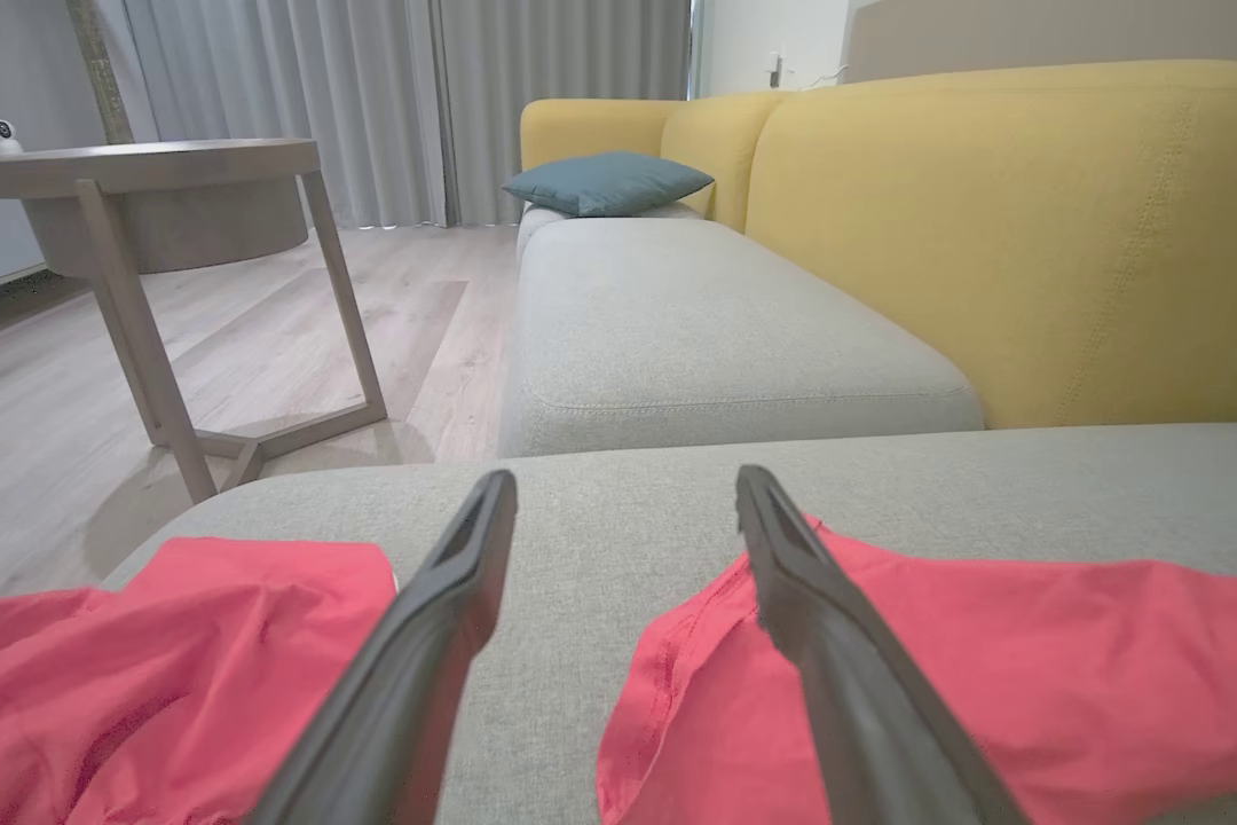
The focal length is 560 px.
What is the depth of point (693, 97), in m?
3.238
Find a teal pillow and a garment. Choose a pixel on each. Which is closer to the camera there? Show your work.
Teal pillow: at (609, 185), depth: about 157.3 cm
Garment: at (96, 706), depth: about 19.0 cm
Compare the depths: 19.0 < 157.3
Closer: garment
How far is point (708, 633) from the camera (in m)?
0.232
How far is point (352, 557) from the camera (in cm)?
27.6
